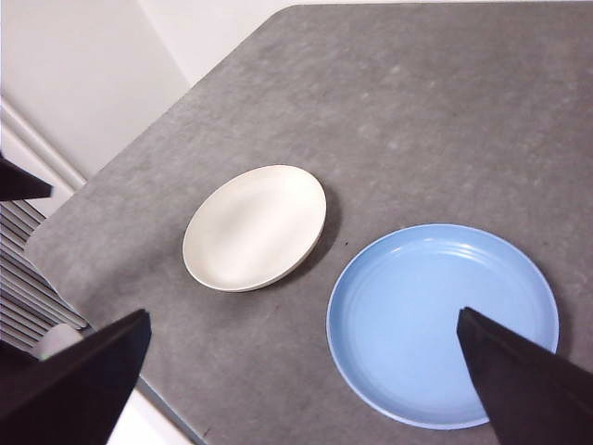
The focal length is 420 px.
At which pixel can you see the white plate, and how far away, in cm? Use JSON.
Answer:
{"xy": [255, 228], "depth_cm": 55.8}

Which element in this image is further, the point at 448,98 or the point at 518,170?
the point at 448,98

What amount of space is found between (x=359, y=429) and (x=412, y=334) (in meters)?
0.10

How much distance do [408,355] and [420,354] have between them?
11mm

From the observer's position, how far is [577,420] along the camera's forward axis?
7.6cm

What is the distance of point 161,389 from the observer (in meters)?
0.46

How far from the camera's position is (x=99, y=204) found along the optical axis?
2.392 feet

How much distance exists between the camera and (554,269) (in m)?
0.39

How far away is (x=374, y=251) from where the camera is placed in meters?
0.45

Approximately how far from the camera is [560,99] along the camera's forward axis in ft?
1.69

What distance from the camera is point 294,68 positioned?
790mm

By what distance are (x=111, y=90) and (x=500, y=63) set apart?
47.20 inches

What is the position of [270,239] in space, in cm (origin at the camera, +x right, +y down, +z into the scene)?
(-4.3, 2.4, 53.4)

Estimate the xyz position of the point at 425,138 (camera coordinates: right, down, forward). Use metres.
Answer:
(0.161, -0.109, 0.554)

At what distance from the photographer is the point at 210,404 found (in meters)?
0.43

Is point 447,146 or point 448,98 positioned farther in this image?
point 448,98

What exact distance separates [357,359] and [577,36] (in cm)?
53.4

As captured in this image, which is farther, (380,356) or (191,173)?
(191,173)
